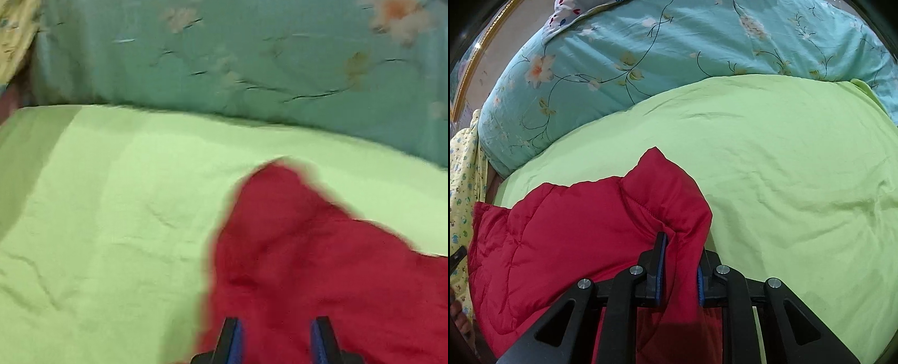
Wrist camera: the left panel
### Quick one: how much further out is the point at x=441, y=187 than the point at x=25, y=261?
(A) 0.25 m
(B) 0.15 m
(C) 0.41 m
(B) 0.15 m

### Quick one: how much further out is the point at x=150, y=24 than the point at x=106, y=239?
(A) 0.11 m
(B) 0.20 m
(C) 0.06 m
(A) 0.11 m

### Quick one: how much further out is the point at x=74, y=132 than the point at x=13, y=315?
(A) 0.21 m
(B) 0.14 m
(A) 0.21 m

